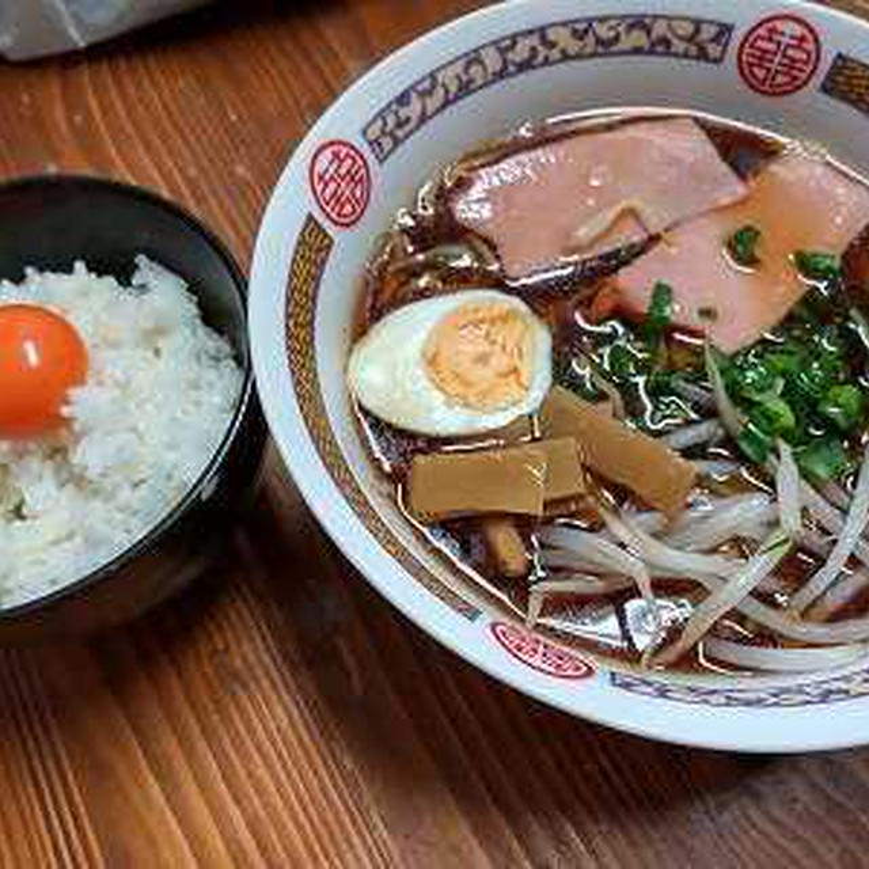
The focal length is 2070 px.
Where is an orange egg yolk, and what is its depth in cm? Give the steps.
Pixel: (481, 356)
Edge pixels: (425, 344), (531, 367)
Apparent size = sqrt((531 - 425)^2 + (367 - 344)^2) = 108 px
Actual size: about 2.9 cm
Depth = focal length * actual size / apparent size = 2070 * 2.9 / 108 = 55.6 cm
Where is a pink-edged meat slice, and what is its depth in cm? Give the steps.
Pixel: (595, 192)
Edge pixels: (459, 222), (723, 162)
Apparent size = sqrt((723 - 459)^2 + (222 - 162)^2) = 271 px
Actual size: about 7.5 cm
Depth = focal length * actual size / apparent size = 2070 * 7.5 / 271 = 57.3 cm
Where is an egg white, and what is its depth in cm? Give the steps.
Pixel: (410, 382)
Edge pixels: (348, 374), (551, 360)
Apparent size = sqrt((551 - 348)^2 + (374 - 360)^2) = 203 px
Actual size: about 5.4 cm
Depth = focal length * actual size / apparent size = 2070 * 5.4 / 203 = 55.1 cm
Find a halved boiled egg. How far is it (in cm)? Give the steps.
Pixel: (454, 363)
Edge pixels: (348, 379), (551, 349)
Apparent size = sqrt((551 - 348)^2 + (379 - 349)^2) = 205 px
Actual size: about 5.4 cm
Depth = focal length * actual size / apparent size = 2070 * 5.4 / 205 = 54.5 cm
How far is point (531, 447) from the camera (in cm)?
52.3
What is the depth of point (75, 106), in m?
0.637
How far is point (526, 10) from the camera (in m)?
0.558
